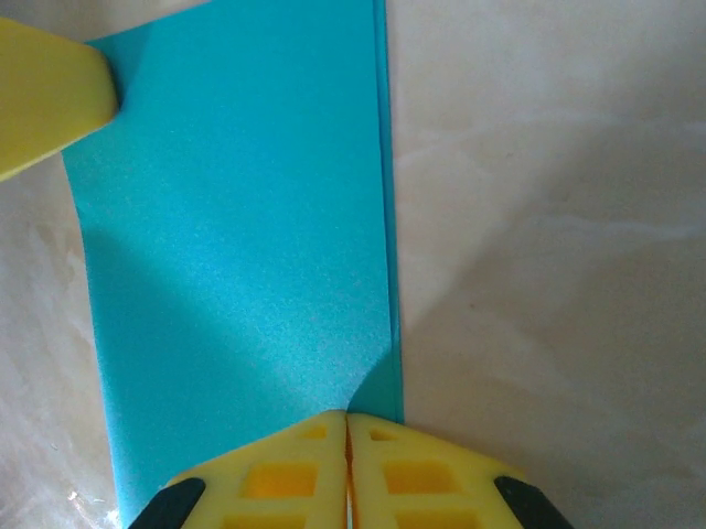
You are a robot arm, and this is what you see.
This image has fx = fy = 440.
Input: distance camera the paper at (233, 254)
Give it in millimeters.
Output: The camera is 94 mm from the paper at (233, 254).
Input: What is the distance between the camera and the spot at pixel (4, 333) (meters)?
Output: The depth is 0.177 m.
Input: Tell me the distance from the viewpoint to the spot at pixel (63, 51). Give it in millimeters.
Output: Roughly 87 mm.
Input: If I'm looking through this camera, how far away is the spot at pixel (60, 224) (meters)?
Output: That's 0.131 m.
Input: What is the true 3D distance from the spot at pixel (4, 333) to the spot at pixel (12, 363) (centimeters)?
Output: That's roughly 1.4 cm.
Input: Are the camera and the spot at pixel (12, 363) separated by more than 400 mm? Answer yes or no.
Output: no
